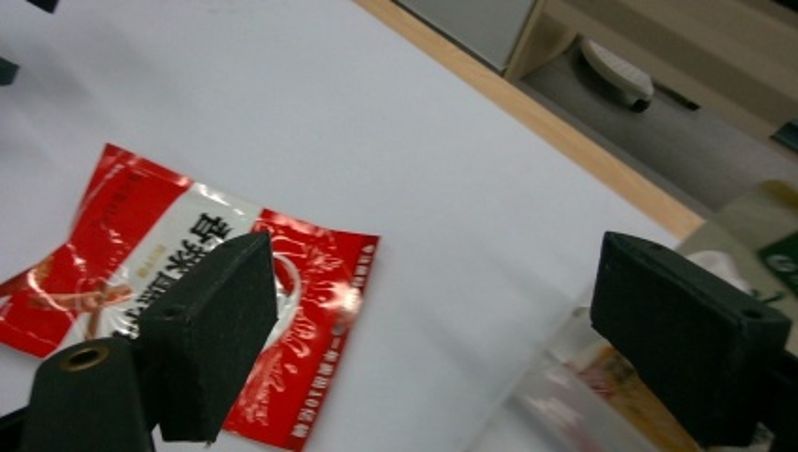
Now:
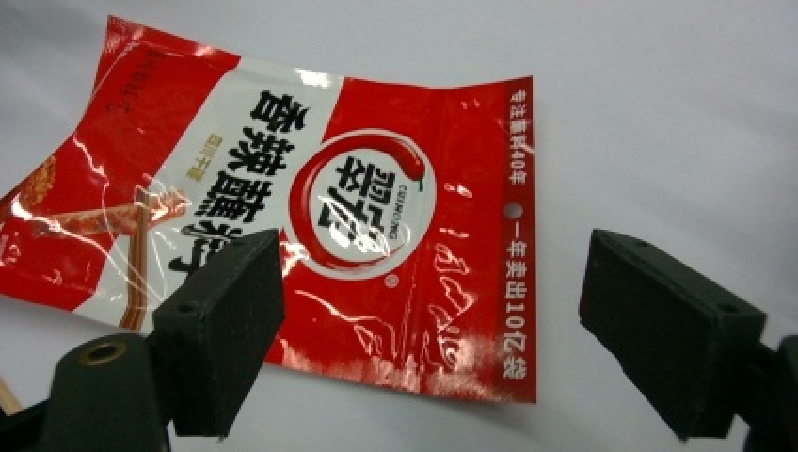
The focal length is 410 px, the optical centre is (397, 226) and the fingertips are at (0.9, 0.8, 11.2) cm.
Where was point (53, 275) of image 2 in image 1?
[34, 332]
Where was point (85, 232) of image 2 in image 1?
[62, 306]
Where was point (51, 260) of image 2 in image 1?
[36, 323]
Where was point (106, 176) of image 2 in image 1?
[83, 269]
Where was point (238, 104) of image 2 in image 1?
[183, 221]
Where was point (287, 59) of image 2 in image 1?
[228, 184]
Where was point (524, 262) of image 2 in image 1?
[332, 365]
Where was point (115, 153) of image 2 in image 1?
[93, 253]
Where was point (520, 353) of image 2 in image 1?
[307, 422]
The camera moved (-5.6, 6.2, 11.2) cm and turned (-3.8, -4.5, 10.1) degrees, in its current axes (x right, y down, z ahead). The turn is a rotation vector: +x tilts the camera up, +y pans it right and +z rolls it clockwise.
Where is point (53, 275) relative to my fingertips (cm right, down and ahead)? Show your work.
In image 1: (34, 332)
Lens distortion: small
Without the rotation = (34, 332) rotated by (3.8, 4.5, -10.1) degrees = (113, 352)
Parallax in y = 352 - 275 = 77 px
Pixels from centre = 352 - 226 = 126 px
Depth = (focal length × move down - pixels from centre × move ahead) / parallax = (410 × 6.2 - 126 × 11.2) / 77 = (2542 - 1411.2) / 77 = 1130.8 / 77 = 14.7 cm
Right of the camera ≈ -12.5 cm
Down from the camera ≈ 1.8 cm
From the fingertips = (right, down, depth) - fingertips = (-12.5, 1.8, 14.7) - (0.9, 0.8, 11.2) = (-13.4, 1.0, 3.5) cm
Between the fingers? no
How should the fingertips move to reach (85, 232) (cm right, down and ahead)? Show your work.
In image 1: (62, 306)
Lens distortion: small
Without the rotation = (62, 306) rotated by (3.8, 4.5, -10.1) degrees = (132, 325)
Parallax in y = 325 - 232 = 93 px
Pixels from centre = 325 - 226 = 99 px
Depth = (focal length × move down - pixels from centre × move ahead) / parallax = (410 × 6.2 - 99 × 11.2) / 93 = (2542 - 1108.8) / 93 = 1433.2 / 93 = 15.4 cm
Right of the camera ≈ -11.9 cm
Down from the camera ≈ 0.2 cm
From the fingertips = (right, down, depth) - fingertips = (-11.9, 0.2, 15.4) - (0.9, 0.8, 11.2) = (-12.8, -0.6, 4.2) cm
Between the fingers? no
